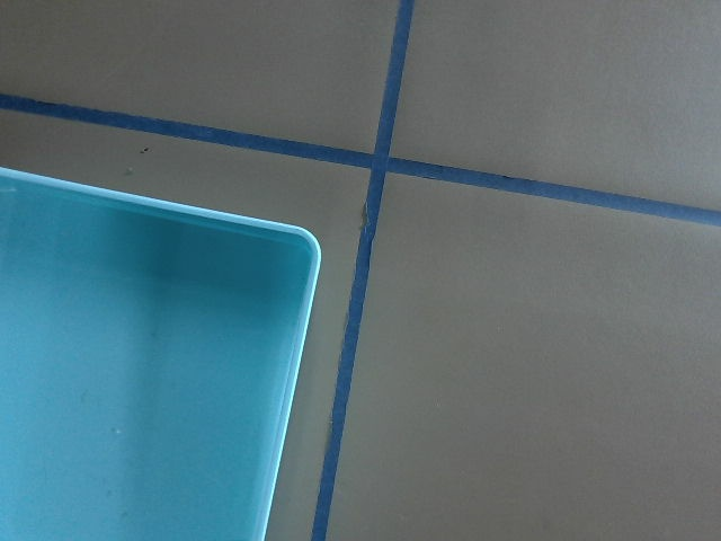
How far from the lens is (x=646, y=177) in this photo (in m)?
0.363

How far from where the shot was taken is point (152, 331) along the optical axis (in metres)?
0.361

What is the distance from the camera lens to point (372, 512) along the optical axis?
37.0 centimetres

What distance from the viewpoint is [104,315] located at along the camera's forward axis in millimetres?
360

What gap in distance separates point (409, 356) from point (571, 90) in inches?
8.50

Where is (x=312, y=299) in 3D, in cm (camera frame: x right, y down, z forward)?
(-3.4, 2.1, 36.3)

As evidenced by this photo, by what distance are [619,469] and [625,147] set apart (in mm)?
228

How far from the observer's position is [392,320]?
36.5 cm

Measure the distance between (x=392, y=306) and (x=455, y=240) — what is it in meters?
0.063

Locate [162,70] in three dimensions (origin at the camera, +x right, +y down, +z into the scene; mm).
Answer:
(-136, -136, 356)

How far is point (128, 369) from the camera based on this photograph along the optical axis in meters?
0.362

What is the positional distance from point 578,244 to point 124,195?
0.316 meters

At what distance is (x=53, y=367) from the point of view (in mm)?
361

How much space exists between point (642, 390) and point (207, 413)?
0.307 metres

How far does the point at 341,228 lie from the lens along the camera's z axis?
36.2 cm

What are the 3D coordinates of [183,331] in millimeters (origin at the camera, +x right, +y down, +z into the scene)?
(-124, 44, 361)

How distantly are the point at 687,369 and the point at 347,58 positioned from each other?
12.74 inches

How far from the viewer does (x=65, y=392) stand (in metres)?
0.362
